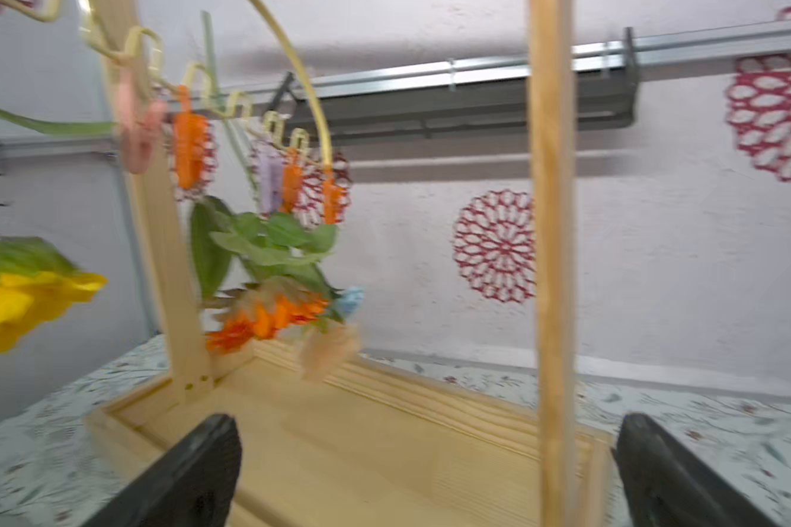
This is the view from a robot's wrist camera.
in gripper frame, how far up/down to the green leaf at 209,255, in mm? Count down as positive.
90

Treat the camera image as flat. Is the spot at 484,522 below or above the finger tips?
below

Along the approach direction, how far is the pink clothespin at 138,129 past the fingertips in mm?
225

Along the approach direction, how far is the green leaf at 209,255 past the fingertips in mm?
218

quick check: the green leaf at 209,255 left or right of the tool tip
left

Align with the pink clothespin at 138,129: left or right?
left

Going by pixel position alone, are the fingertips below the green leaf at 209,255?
yes

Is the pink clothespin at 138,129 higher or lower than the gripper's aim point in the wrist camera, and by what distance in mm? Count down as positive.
-8

